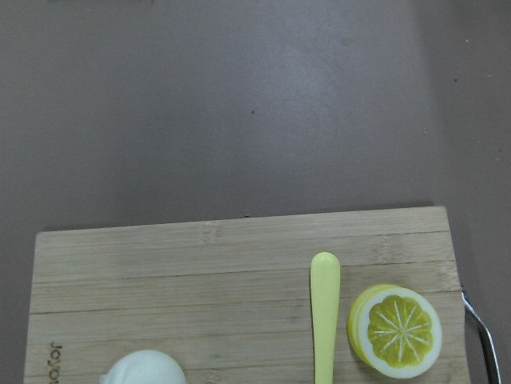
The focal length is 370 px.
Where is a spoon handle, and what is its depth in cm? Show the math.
Location: (325, 267)
Edges: (312, 318), (337, 318)
Apparent span = 337 - 312 = 25 px
Real span ≈ 1.8 cm
Depth = focal length * real span / apparent span = 370 * 1.8 / 25 = 26.6 cm
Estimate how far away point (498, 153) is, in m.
0.315
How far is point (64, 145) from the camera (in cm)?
33.6
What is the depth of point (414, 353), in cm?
25.0
